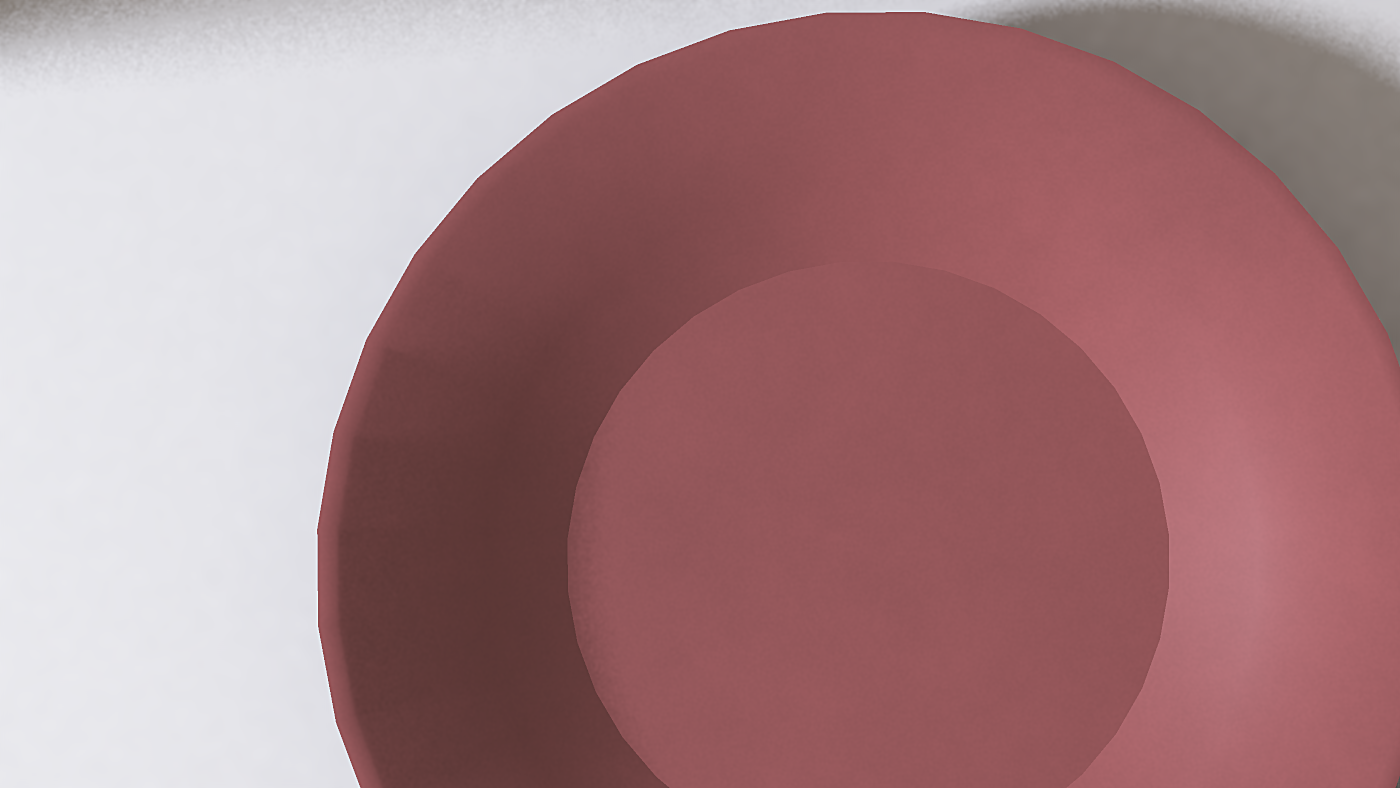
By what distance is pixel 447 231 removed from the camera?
33.7 cm

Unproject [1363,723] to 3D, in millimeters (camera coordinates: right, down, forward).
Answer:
(109, 54, 341)

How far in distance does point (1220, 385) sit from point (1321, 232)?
0.031m

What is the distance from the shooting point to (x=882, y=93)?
1.121ft

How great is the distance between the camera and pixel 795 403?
0.356 metres

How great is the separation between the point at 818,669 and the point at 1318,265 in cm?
10.7

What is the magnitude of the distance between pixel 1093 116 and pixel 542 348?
9.9 centimetres

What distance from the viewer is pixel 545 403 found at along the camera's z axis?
13.86 inches

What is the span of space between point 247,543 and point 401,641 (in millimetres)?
37

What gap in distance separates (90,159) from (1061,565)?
7.15 inches

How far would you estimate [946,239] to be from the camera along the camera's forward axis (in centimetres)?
35.4

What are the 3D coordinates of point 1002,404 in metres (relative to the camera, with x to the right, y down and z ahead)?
(0.052, 0.002, 0.356)

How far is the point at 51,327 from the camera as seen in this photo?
14.18 inches

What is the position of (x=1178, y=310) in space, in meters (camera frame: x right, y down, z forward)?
(0.080, -0.014, 0.349)

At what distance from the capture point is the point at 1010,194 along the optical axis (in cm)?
34.9

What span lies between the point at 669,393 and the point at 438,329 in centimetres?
4.2

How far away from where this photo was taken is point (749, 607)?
357 millimetres

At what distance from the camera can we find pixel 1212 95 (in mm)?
360
